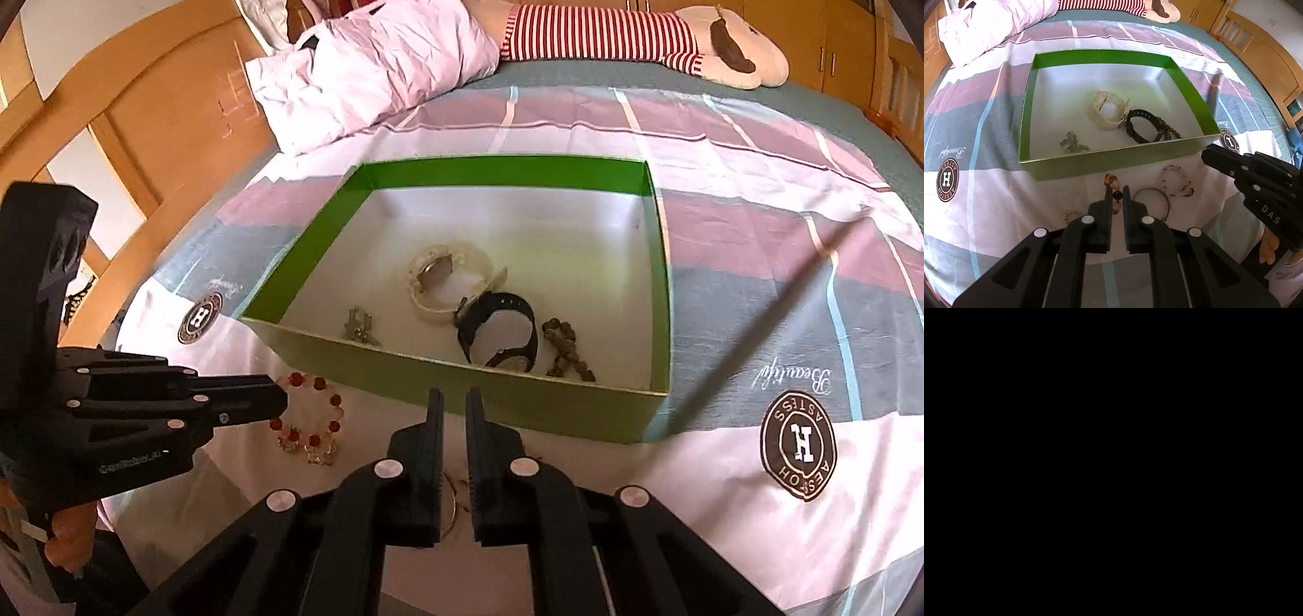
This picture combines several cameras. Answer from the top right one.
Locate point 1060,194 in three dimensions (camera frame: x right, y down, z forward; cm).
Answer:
(-7.0, 5.4, 19.2)

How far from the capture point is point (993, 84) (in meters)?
0.25

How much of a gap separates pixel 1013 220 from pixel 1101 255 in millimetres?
126

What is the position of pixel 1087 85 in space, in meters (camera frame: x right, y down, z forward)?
(-0.053, -0.136, 0.282)

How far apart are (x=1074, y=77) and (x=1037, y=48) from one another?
208mm

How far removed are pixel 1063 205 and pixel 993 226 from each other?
0.380 feet

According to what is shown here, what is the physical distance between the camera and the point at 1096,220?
0.273 feet

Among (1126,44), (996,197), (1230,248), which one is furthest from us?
(1126,44)

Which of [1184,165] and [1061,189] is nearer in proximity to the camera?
[1061,189]

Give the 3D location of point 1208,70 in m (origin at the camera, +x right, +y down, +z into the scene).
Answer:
(0.367, -0.320, 0.447)

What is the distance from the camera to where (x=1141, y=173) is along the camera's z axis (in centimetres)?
22.5

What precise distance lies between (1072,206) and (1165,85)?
31.3 centimetres

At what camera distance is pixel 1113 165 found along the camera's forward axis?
198 millimetres

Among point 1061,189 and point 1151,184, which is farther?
point 1151,184

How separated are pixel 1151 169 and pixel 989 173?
0.25m

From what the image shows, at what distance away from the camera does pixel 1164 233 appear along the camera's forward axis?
0.07m

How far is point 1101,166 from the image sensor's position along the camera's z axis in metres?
0.19

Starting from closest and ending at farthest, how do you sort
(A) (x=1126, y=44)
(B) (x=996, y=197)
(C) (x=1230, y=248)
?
(B) (x=996, y=197) → (C) (x=1230, y=248) → (A) (x=1126, y=44)

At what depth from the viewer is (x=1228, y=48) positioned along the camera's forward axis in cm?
91.2

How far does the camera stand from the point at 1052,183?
0.20m

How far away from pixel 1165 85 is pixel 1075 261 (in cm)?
35.9

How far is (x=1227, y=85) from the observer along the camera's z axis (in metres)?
0.44

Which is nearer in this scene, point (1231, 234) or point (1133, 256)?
point (1133, 256)
